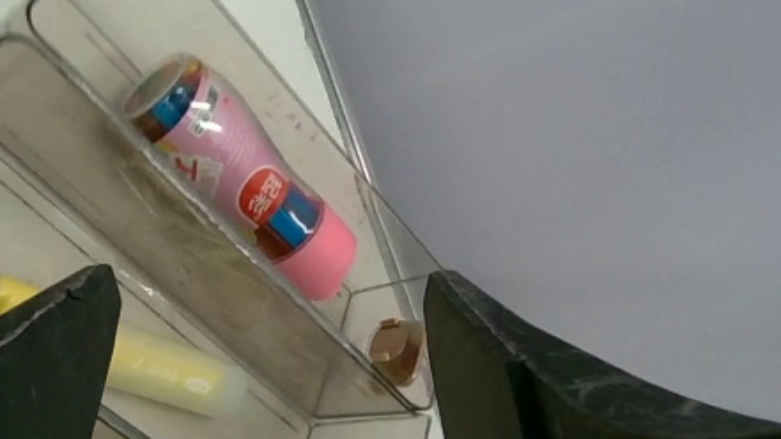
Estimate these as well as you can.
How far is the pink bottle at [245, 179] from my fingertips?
approx. 145 mm

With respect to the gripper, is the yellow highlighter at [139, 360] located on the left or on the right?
left

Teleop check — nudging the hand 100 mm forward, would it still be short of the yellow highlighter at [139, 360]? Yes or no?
no

